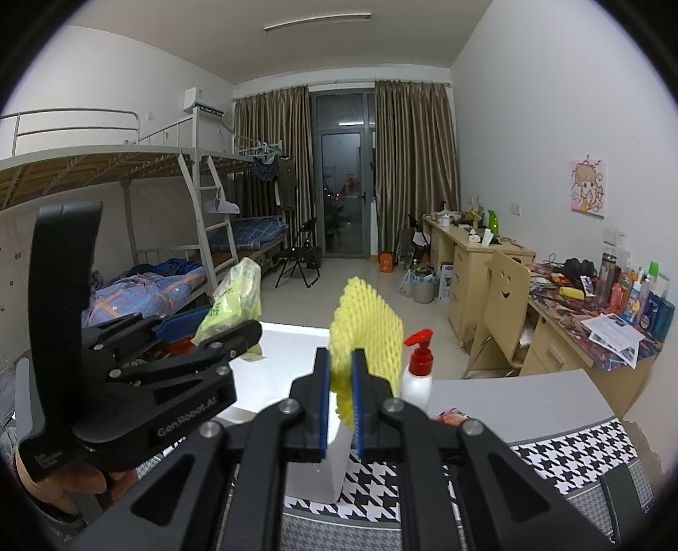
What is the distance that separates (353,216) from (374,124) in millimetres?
1453

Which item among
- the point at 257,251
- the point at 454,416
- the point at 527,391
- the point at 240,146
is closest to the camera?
the point at 454,416

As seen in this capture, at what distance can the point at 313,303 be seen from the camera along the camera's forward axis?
100.94 inches

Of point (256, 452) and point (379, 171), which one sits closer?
point (256, 452)

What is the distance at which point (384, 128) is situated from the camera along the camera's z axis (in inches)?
120.58

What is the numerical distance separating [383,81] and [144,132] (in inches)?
123.18

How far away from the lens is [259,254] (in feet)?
9.181

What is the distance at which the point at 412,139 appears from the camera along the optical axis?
3077 mm

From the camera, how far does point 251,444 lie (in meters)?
0.058

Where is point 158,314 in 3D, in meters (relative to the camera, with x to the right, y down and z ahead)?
(-0.967, 0.135, 1.138)

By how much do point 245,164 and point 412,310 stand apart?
2394 millimetres

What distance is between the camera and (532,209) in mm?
1470

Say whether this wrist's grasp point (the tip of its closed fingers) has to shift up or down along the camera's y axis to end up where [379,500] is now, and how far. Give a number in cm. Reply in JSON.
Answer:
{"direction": "down", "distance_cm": 23.1}

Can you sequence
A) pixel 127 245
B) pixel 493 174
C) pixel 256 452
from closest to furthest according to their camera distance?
pixel 256 452
pixel 127 245
pixel 493 174

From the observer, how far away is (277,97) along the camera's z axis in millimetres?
3030

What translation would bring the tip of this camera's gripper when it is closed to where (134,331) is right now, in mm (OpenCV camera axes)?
(-139, -8, 4)

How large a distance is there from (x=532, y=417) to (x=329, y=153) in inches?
153.66

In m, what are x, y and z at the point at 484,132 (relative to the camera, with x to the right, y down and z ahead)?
(1.544, -1.670, 2.088)

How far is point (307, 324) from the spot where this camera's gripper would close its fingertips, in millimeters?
2077

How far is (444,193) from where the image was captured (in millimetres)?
3257

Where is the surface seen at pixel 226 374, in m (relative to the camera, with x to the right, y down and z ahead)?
(-0.053, 0.040, 0.110)

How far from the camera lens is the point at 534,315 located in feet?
2.792

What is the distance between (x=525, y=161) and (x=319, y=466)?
7.296ft

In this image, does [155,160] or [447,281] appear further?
[447,281]

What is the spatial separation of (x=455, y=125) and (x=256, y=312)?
13.077 ft

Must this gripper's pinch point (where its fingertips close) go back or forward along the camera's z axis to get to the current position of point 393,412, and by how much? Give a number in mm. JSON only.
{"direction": "back", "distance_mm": 55}

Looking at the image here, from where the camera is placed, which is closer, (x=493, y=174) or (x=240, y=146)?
(x=493, y=174)
